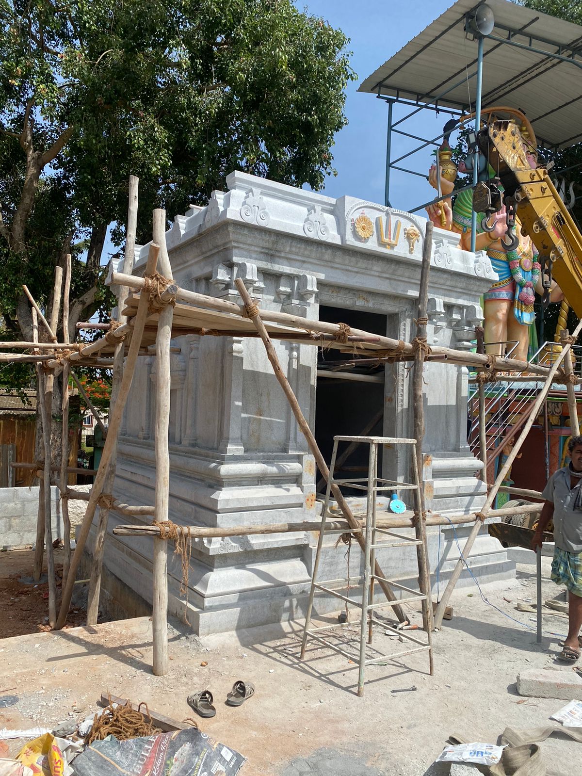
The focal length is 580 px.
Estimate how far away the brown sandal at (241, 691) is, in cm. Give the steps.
Edge pixels: (247, 682), (232, 706)
Actual size ≈ 21.9 cm
Size in pixels = √((247 - 232)² + (706 - 682)²) = 28 px
Distance = focal length · actual size / size in pixels = 580 · 21.9 / 28 = 453.6 cm
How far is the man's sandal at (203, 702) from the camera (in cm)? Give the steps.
Edge pixels: (186, 701), (213, 701)
Actual size ≈ 19.7 cm
Size in pixels = 213 - 186 = 27 px
Distance = focal length · actual size / size in pixels = 580 · 19.7 / 27 = 423.2 cm
